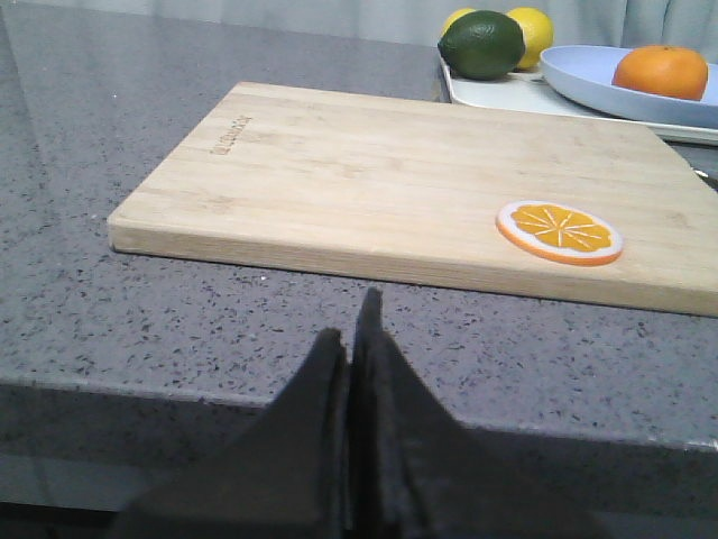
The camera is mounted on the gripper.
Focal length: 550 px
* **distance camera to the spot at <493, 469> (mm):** 70
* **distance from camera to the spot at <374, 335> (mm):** 114
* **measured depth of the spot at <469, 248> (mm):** 251
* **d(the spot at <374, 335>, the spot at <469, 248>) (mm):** 146
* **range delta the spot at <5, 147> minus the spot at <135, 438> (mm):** 149
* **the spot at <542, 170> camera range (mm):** 342
